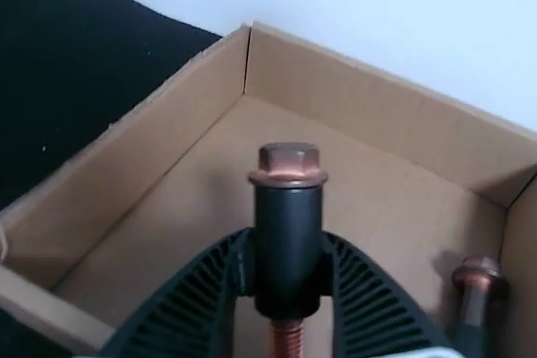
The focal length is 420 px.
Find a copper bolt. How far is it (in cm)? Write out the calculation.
Position in the image: (478, 279)
Edge pixels: (475, 256), (485, 313)
Span in pixels = √((485 − 475)² + (313 − 256)²) = 58 px
True span ≈ 2.1 cm
Depth = focal length × true span ÷ span in pixels = 420 × 2.1 ÷ 58 = 15.2 cm
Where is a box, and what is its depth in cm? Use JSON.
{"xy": [437, 182], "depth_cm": 20.9}
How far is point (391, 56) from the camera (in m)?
0.243
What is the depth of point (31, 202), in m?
0.129
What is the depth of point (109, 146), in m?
0.151
